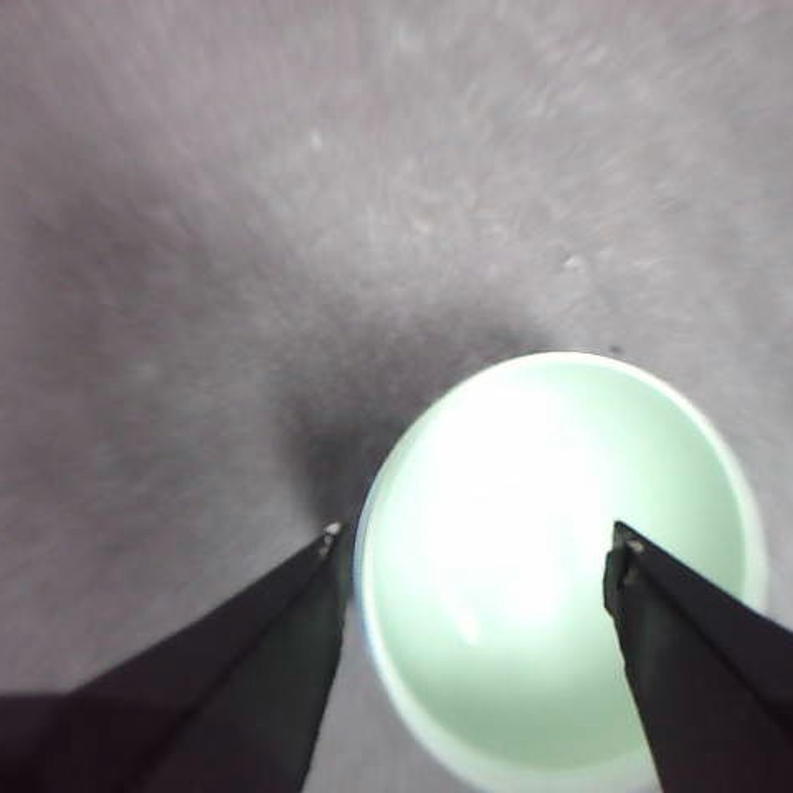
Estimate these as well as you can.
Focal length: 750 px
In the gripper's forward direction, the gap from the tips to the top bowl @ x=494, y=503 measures 15.2 centimetres.
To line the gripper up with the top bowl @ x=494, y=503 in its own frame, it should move 0.6 centimetres right and 7.3 centimetres down.
